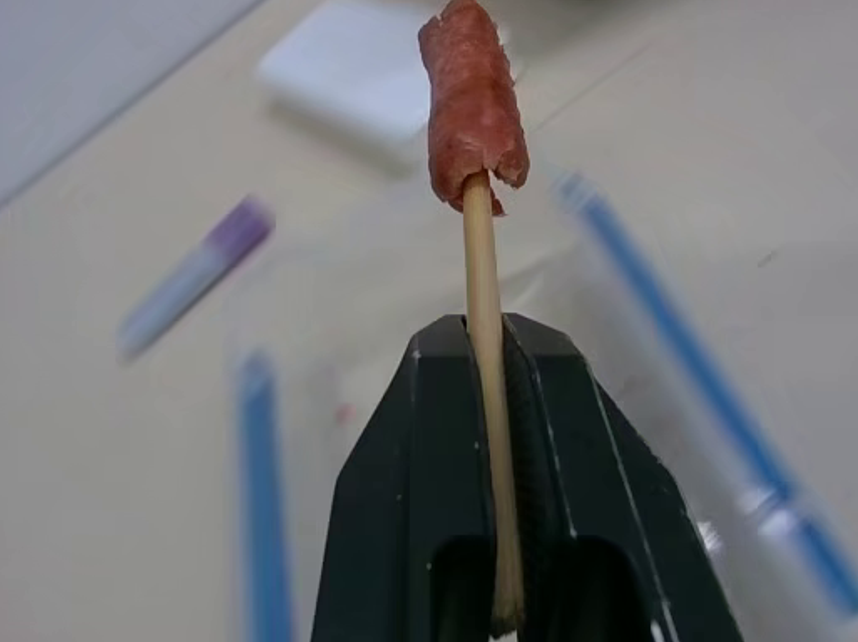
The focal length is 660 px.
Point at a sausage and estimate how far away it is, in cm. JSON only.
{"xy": [475, 122], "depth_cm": 11.6}
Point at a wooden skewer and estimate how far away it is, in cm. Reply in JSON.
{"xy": [482, 285], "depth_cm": 9.3}
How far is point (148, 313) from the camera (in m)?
0.391
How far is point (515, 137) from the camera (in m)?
0.117
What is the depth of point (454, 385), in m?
0.073
